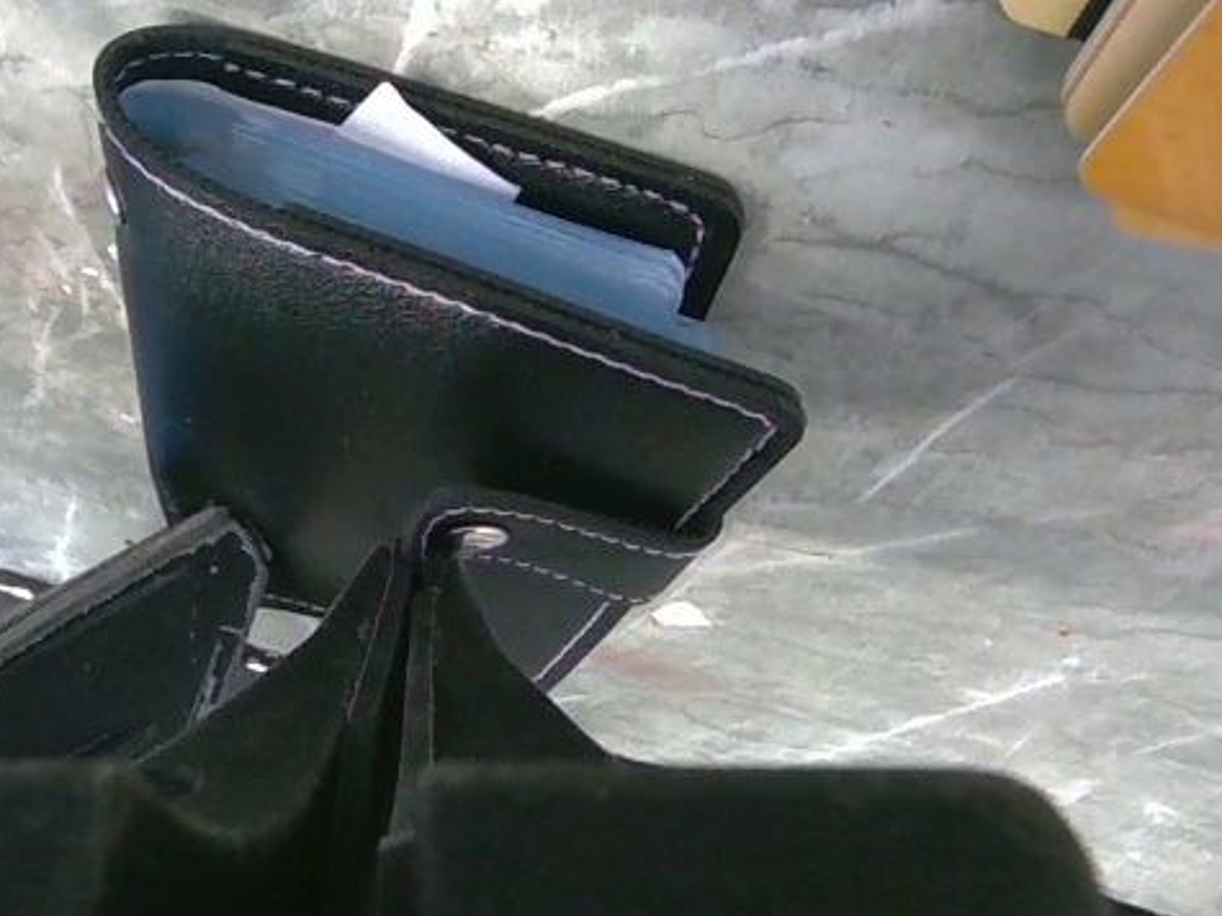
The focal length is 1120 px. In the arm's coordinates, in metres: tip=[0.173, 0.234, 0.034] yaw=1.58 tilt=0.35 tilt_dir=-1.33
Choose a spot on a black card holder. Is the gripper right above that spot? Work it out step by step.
Black card holder: pixel (387, 394)
Where the gripper would land: (441, 504)
Offset right in the picture ≈ -0.006 m
Offset up in the picture ≈ 0.025 m
Picture right, in the arm's axes = (cos(yaw), sin(yaw)) = (cos(1.58), sin(1.58)) = (-0.009, 1.000)
Picture up, in the arm's axes = (-sin(yaw), cos(yaw)) = (-1.000, -0.009)
Move = offset right × picture right + offset up × picture up = -0.006 × (-0.009, 1.000) + 0.025 × (-1.000, -0.009) = (-0.025, -0.006) m
Target = tip + move = (0.173, 0.234) + (-0.025, -0.006) = (0.148, 0.228) m
Length of the move = √((-0.025)² + (-0.006)²) = 0.026 m
Lined up (within 0.02 m)? 0.026 ≥ 0.02, so no
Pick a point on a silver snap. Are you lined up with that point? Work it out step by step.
Silver snap: pixel (479, 536)
Where the gripper would land: (441, 504)
Offset right in the picture ≈ 0.008 m
Offset up in the picture ≈ 0.007 m (measured in the arm's xy plane; from this camera angle, the point appears below the landing spot)
Picture right, in the arm's axes = (cos(yaw), sin(yaw)) = (cos(1.58), sin(1.58)) = (-0.009, 1.000)
Picture up, in the arm's axes = (-sin(yaw), cos(yaw)) = (-1.000, -0.009)
Move = offset right × picture right + offset up × picture up = 0.008 × (-0.009, 1.000) + 0.007 × (-1.000, -0.009) = (-0.007, 0.008) m
Target = tip + move = (0.173, 0.234) + (-0.007, 0.008) = (0.166, 0.242) m
Length of the move = √((-0.007)² + 0.008²) = 0.011 m
Lined up (within 0.02 m)? 0.011 < 0.02, so yes
